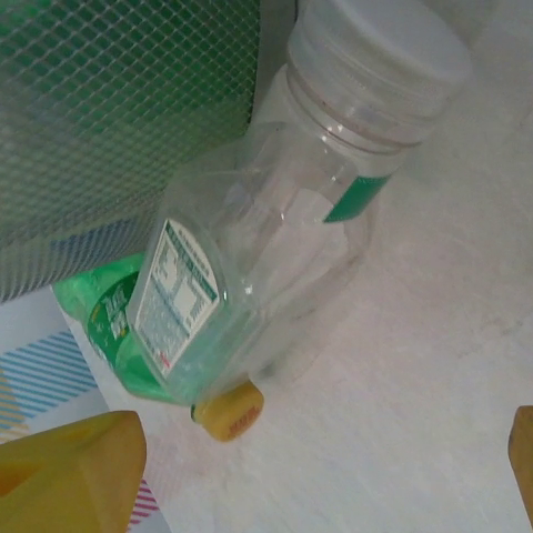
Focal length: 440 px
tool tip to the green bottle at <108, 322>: 16.7 centimeters
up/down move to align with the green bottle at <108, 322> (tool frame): down by 4.9 centimeters
